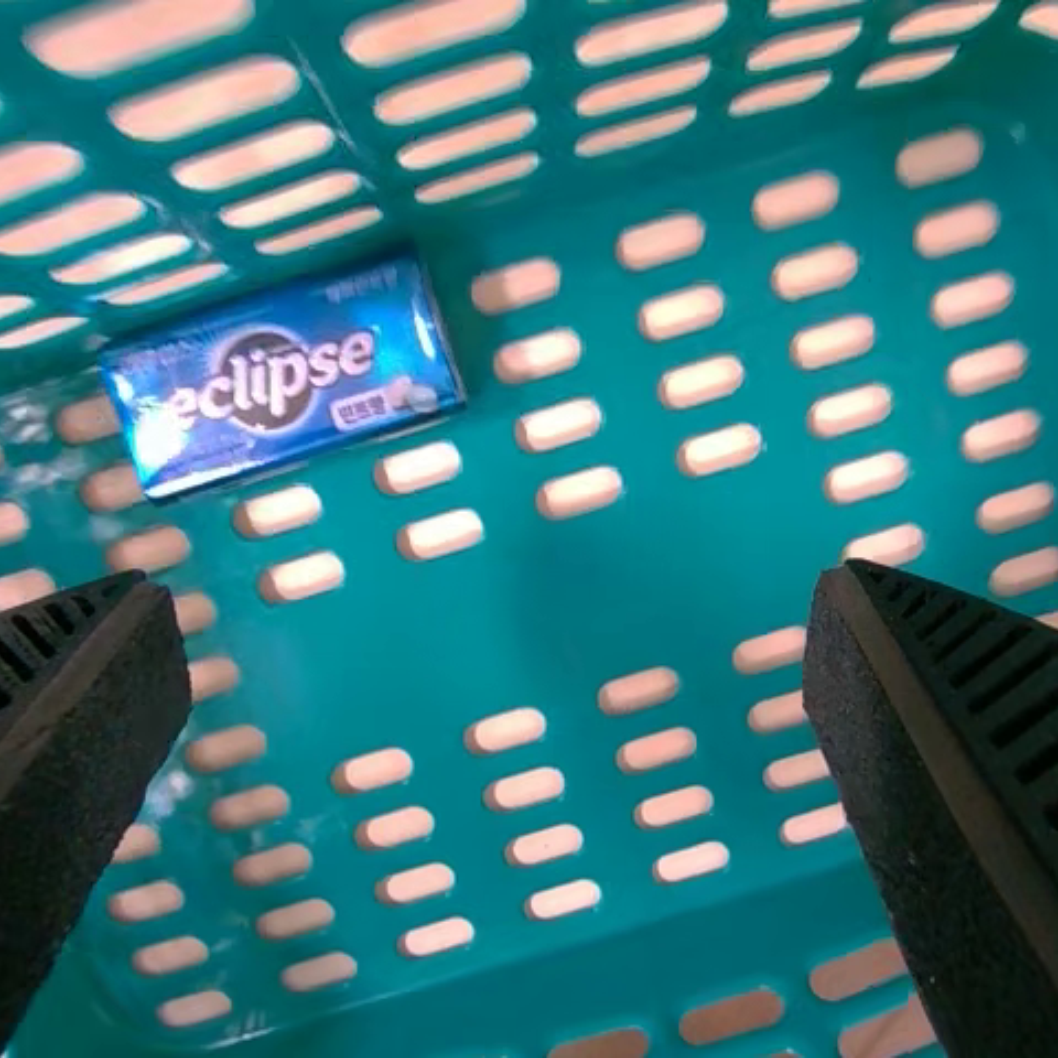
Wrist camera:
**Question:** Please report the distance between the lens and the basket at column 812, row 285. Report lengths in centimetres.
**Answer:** 21.4 centimetres.

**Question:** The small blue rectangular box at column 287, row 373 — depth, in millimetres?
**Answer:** 192 millimetres.

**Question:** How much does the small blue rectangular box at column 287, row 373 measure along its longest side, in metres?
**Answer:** 0.076 metres.

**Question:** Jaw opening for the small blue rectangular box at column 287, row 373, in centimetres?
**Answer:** 3.7 centimetres.

